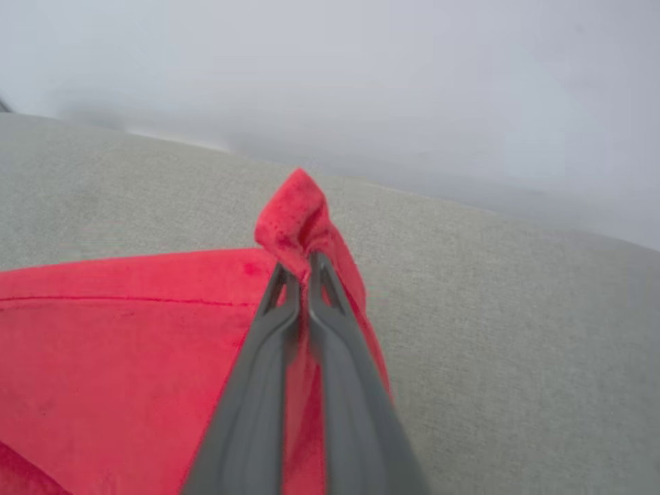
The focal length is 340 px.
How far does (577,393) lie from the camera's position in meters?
0.270

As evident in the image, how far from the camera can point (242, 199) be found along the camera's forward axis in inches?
14.32

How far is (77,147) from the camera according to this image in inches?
16.21

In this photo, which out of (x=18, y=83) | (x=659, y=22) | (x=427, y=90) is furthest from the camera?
(x=18, y=83)

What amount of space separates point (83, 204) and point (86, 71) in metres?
0.403

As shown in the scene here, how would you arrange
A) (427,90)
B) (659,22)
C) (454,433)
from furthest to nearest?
(427,90) → (659,22) → (454,433)

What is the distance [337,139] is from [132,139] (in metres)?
0.302

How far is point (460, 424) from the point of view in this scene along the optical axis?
10.00 inches

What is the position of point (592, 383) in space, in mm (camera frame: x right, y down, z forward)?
(205, 107, 275)

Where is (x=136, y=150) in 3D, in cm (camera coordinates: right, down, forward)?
(-24.8, -12.4, 40.8)

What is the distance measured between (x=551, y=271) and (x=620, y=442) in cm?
14.3

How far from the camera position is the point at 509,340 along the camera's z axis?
290 mm

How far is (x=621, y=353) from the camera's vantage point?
0.952ft

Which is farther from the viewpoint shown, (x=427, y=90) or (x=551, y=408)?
(x=427, y=90)

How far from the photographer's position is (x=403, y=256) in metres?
0.331

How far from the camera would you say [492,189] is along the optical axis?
1.780ft

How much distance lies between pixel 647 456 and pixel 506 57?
0.392m

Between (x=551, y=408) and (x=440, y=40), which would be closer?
(x=551, y=408)

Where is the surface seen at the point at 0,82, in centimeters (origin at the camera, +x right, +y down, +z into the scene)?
(-77.3, -39.0, 69.1)

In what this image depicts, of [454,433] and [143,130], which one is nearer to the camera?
[454,433]

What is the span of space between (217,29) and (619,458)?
0.608 meters

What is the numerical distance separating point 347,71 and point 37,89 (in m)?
0.714

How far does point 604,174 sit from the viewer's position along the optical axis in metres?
0.469
